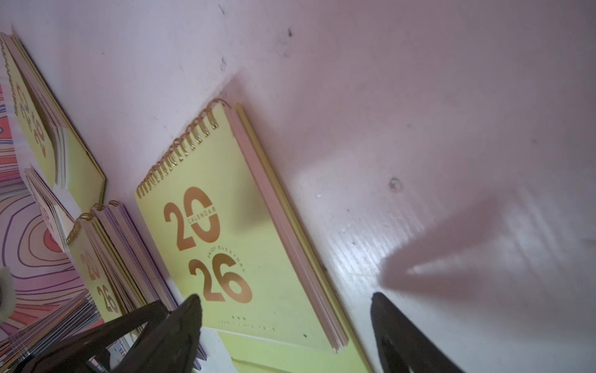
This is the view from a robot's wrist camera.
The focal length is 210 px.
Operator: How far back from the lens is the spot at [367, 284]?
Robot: 11 centimeters, roughly.
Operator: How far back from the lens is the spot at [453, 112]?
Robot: 7 centimeters, roughly.
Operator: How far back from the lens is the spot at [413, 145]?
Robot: 8 centimeters, roughly.
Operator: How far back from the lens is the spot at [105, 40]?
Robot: 16 centimeters, roughly.
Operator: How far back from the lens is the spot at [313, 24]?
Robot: 8 centimeters, roughly.
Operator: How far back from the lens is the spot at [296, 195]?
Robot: 11 centimeters, roughly.
